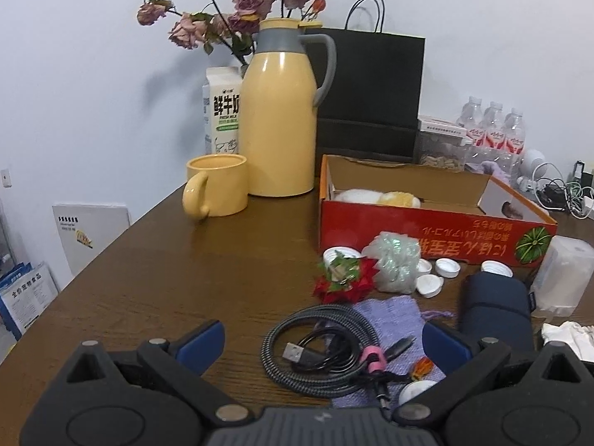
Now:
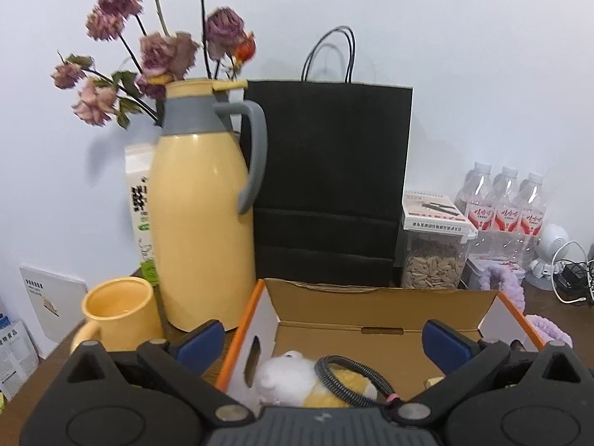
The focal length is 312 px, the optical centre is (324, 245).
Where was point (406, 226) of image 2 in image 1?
[422, 129]
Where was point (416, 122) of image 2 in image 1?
[425, 65]
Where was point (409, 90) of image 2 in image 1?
[423, 40]
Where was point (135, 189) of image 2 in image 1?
[216, 98]
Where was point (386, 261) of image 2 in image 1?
[407, 158]
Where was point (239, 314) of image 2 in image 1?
[308, 181]
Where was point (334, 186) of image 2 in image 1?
[369, 103]
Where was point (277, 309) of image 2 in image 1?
[333, 179]
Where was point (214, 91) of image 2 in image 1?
[298, 26]
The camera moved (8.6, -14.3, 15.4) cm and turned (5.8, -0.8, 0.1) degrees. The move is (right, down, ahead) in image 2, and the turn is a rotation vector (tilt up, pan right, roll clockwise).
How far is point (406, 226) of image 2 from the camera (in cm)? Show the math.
In image 1: (422, 129)
Lens distortion: too large to triangulate
Depth: about 41.9 cm
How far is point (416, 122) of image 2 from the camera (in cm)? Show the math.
In image 1: (425, 65)
Lens distortion: too large to triangulate
Depth: about 50.7 cm
